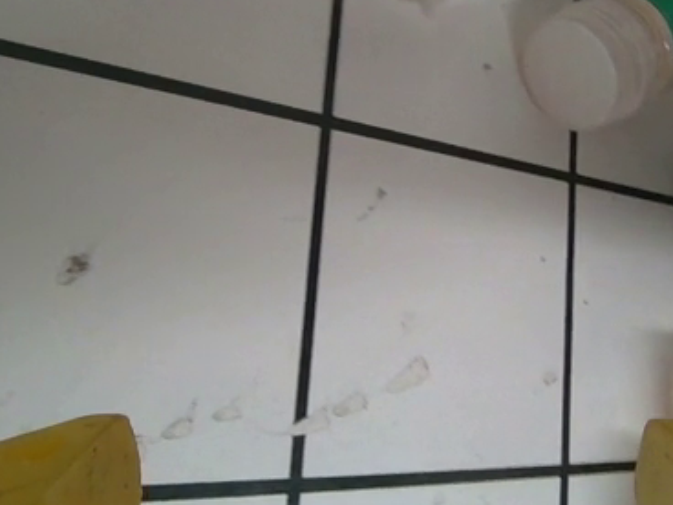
From the lens, the spot at pixel 152,64 is about 18.4 centimeters away.
From the lens, the spot at pixel 136,354 is about 18.0 centimeters away.
From the lens, the spot at pixel 516,196 is about 24.0 centimeters away.
From the lens, the spot at pixel 35,242 is about 17.0 centimeters away.
From the lens, the spot at pixel 432,88 is about 22.6 centimeters away.
From the lens, the spot at pixel 423,407 is about 21.9 centimeters away.
